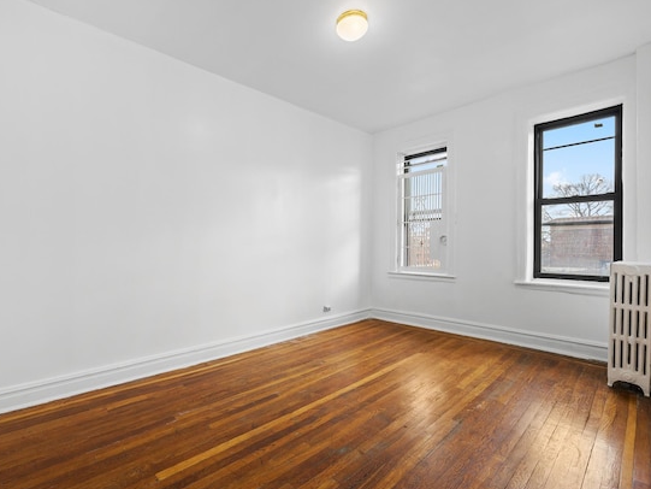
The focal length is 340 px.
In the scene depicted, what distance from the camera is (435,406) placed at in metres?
2.29

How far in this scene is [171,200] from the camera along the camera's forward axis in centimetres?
292

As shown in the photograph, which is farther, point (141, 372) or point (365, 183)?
point (365, 183)

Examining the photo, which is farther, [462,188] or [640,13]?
[462,188]

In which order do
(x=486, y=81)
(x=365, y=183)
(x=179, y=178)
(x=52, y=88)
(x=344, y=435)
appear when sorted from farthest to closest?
(x=365, y=183)
(x=486, y=81)
(x=179, y=178)
(x=52, y=88)
(x=344, y=435)

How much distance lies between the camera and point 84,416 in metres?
2.08

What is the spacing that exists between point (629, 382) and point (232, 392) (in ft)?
9.63

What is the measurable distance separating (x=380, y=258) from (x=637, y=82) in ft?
10.5

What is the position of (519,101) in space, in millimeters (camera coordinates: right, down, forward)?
(2104, -1557, 3773)

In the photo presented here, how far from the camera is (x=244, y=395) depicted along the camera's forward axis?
242 cm

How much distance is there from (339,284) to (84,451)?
3.31 m

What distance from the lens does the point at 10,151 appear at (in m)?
2.14

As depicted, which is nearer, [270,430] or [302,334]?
[270,430]

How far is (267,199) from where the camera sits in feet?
12.2

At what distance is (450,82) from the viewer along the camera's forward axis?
11.8 ft

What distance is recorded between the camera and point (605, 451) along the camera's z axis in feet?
6.09

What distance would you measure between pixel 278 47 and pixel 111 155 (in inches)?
65.3

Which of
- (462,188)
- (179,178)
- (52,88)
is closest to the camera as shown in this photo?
(52,88)

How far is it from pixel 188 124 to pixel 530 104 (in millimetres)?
3536

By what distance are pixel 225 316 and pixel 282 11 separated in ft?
8.74

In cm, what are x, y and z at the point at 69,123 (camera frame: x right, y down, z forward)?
(-189, -89, 238)

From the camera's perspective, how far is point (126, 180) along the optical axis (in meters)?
2.65

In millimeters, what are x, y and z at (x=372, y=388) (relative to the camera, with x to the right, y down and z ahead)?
(350, 1093, 2574)
